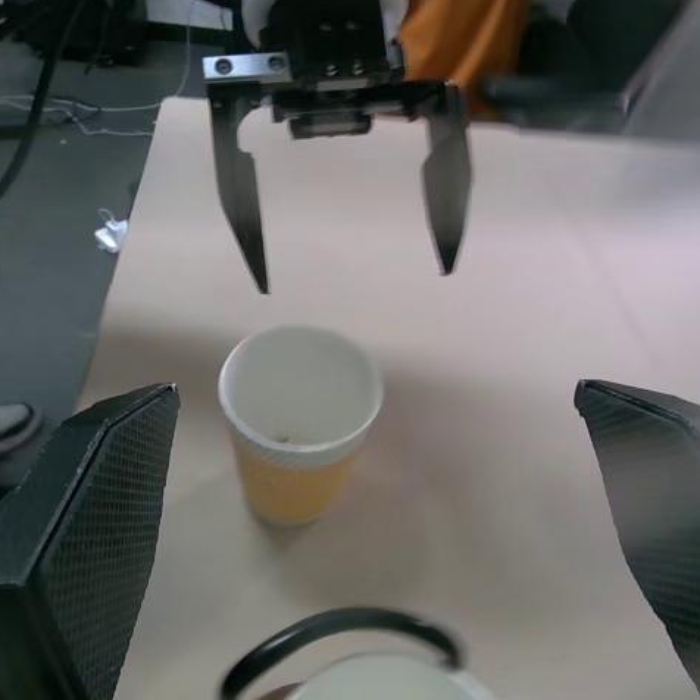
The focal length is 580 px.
Determine the length of the loose cup. Answer: About 95 mm
need width of the loose cup Answer: About 66 mm
